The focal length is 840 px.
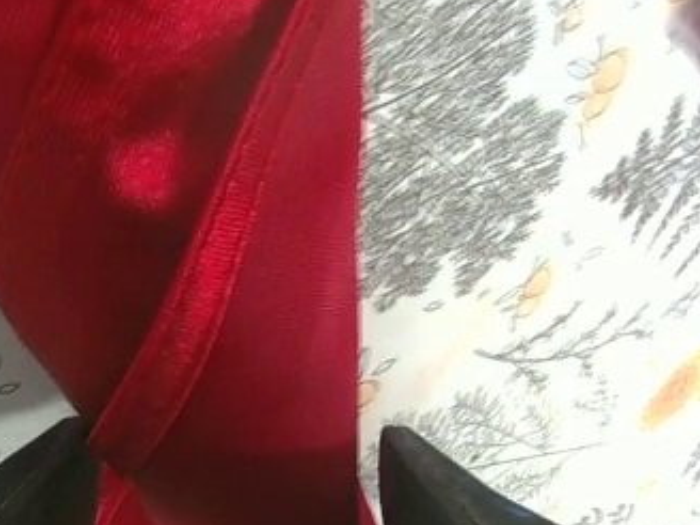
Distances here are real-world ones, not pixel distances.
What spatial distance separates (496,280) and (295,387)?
10.9 cm

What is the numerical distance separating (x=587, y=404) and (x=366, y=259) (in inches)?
6.18

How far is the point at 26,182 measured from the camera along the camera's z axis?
0.105 meters

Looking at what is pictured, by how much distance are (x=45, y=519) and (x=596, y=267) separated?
18.9 cm

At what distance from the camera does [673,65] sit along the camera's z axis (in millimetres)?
220

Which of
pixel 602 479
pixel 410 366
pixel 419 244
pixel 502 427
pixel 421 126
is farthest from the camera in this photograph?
pixel 602 479

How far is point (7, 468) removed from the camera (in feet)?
0.359

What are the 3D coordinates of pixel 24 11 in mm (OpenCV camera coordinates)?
(-38, -29, 96)

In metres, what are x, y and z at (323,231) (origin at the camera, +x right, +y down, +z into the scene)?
(-0.004, -0.004, 0.116)

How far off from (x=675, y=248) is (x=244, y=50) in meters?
0.213

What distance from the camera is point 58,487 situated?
114 mm

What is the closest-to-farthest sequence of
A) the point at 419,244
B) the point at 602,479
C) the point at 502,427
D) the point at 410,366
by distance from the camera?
the point at 419,244
the point at 410,366
the point at 502,427
the point at 602,479

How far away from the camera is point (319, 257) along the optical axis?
117mm

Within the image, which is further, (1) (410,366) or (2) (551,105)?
(1) (410,366)

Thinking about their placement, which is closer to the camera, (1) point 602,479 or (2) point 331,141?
(2) point 331,141

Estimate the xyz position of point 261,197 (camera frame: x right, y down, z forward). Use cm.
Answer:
(-1.2, -0.8, 11.1)

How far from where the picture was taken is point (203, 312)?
0.116 m

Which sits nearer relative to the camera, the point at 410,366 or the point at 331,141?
the point at 331,141

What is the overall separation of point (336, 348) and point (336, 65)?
1.63 inches

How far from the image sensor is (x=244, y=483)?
0.437ft

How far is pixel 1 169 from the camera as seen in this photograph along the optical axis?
0.104 metres

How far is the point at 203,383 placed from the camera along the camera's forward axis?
12.3cm

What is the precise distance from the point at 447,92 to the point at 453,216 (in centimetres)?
3.3
